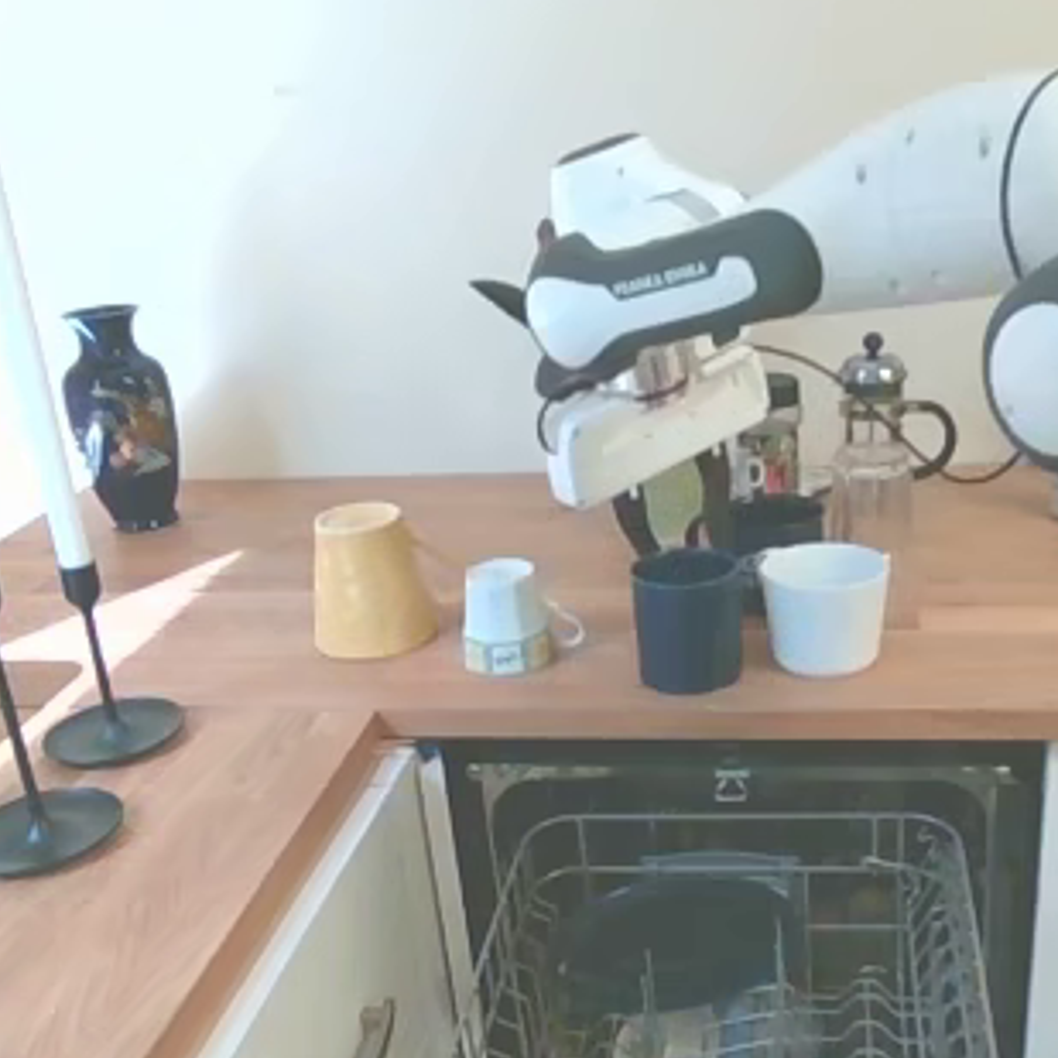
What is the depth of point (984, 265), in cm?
69.9
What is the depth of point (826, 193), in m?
0.746
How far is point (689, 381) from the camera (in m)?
1.081
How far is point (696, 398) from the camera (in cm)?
109.5
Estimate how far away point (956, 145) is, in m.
0.678
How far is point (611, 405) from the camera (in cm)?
104.9
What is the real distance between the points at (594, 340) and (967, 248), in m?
0.269
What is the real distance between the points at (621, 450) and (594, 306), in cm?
20.8
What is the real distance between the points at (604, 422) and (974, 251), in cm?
40.3
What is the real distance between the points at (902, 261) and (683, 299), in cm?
14.0
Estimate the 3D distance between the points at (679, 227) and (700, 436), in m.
0.228
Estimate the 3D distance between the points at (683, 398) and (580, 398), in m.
0.090
